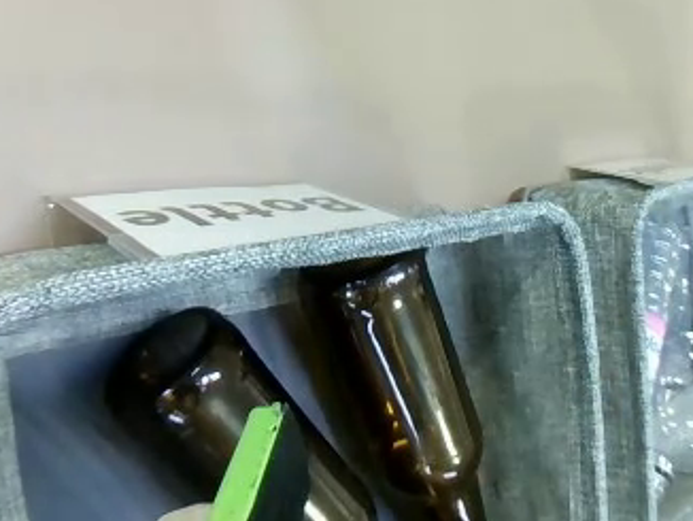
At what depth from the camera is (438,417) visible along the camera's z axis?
12.72 inches

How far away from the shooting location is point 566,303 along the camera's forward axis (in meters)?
0.348

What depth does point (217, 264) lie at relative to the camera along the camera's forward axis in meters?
0.222

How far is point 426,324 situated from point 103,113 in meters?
0.156

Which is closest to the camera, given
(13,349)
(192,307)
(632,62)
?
(13,349)

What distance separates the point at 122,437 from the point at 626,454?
10.36 inches

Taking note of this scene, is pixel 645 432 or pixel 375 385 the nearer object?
pixel 375 385

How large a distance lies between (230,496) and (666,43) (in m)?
0.623

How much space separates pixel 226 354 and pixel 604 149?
36.9cm

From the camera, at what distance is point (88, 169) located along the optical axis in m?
0.280

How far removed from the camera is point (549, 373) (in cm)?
36.1

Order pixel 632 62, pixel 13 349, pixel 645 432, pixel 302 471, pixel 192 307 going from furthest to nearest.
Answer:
pixel 632 62
pixel 645 432
pixel 192 307
pixel 13 349
pixel 302 471

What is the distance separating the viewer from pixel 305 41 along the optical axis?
1.146 feet

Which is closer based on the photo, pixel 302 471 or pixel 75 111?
pixel 302 471

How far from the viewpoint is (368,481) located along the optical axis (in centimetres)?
36.1

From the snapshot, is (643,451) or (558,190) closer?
(643,451)

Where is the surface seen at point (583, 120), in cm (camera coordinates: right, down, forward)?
(16.5, -9.7, 51.1)

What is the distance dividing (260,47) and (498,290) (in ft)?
0.536

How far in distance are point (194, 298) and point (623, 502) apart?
26.3 centimetres

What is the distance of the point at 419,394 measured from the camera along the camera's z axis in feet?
1.048

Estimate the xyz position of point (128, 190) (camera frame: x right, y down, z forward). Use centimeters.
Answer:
(-8.6, -2.7, 29.2)

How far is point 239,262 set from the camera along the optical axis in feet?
0.740

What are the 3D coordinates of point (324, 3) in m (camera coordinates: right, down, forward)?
(-0.012, -0.124, 0.357)
